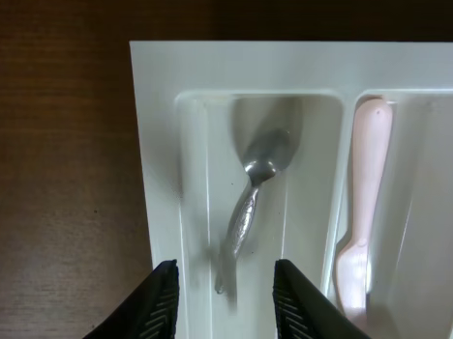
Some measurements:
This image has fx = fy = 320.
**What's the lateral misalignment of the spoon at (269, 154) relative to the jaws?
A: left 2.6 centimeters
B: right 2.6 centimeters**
B: right 2.6 centimeters

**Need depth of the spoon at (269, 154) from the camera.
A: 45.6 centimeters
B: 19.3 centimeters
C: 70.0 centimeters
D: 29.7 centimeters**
B: 19.3 centimeters

